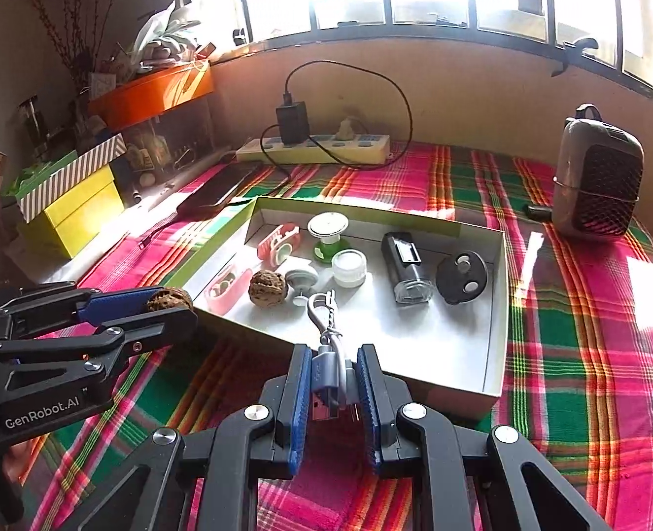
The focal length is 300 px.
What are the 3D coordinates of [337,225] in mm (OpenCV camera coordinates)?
(9, -33, 249)

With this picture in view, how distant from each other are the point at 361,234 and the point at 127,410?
0.251m

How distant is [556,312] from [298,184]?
13.34 inches

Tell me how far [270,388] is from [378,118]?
517mm

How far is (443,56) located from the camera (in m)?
0.380

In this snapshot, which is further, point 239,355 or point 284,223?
point 284,223

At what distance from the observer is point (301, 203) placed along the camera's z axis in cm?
28.8

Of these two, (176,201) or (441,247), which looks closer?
(441,247)

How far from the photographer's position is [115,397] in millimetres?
179

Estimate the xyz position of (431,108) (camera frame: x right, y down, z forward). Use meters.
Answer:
(0.178, -0.271, 0.448)

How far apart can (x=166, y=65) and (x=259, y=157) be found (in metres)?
0.253

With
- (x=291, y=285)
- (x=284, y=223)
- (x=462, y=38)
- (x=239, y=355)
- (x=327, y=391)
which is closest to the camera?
(x=327, y=391)

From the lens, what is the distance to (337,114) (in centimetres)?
51.5

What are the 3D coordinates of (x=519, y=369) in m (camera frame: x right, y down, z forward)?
(0.129, 0.068, 0.164)

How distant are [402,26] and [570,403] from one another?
54.1 centimetres

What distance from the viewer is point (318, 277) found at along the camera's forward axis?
252 millimetres

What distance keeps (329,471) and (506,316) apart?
0.135 m

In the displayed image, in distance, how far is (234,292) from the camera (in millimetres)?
235

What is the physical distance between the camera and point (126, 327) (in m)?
0.116

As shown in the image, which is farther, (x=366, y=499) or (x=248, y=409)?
(x=366, y=499)

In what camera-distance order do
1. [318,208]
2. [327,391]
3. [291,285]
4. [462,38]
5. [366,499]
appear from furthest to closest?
[462,38] → [318,208] → [291,285] → [366,499] → [327,391]

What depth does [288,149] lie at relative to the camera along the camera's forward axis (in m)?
0.457

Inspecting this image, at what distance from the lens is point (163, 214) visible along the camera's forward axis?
0.394 metres
